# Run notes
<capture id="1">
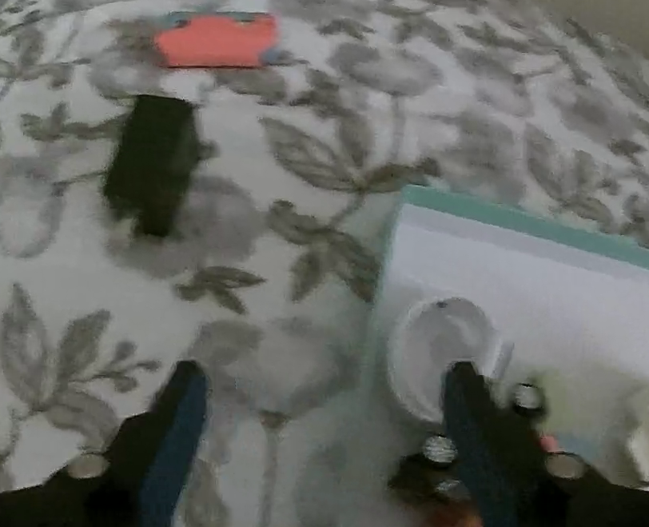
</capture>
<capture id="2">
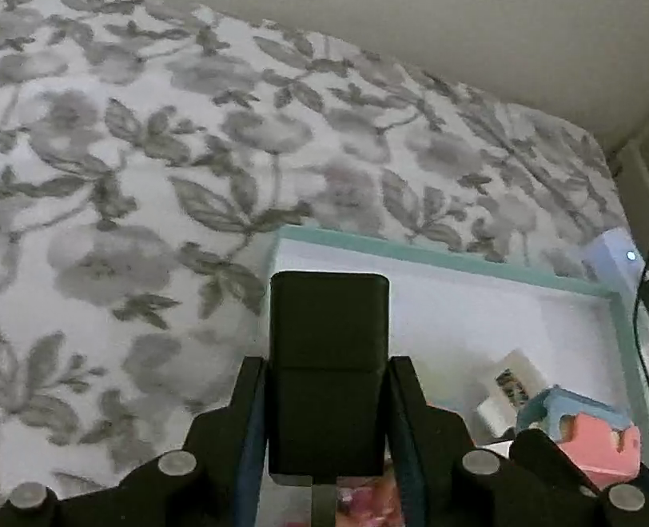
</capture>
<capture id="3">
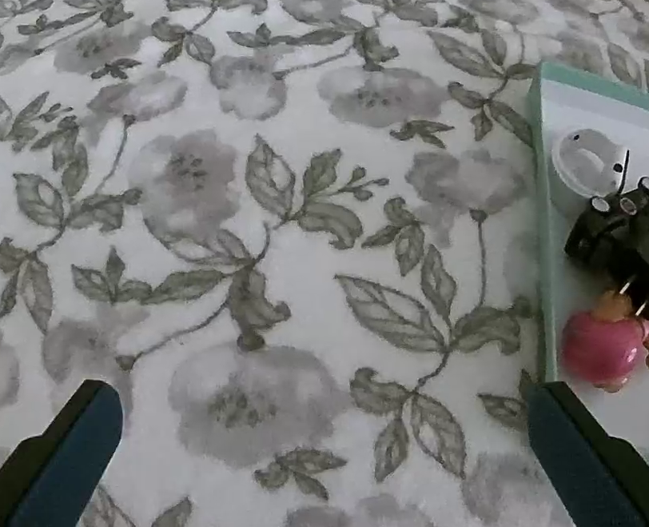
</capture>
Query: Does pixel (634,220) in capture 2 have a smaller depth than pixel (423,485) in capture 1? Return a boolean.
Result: False
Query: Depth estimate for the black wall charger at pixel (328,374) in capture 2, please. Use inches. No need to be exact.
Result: Roughly 5 inches
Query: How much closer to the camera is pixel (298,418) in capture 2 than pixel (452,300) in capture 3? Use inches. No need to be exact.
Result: 5 inches
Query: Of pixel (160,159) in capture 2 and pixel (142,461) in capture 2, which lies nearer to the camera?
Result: Pixel (142,461) in capture 2
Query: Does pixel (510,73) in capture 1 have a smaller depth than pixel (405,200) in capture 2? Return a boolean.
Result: True
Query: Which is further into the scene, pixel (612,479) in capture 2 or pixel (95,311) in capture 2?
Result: Pixel (95,311) in capture 2
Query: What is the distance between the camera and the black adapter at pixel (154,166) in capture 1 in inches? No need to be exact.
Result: Roughly 8 inches
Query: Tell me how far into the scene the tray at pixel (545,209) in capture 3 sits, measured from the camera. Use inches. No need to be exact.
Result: Roughly 9 inches
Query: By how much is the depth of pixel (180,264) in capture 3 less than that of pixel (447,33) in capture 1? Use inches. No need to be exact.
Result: 3 inches
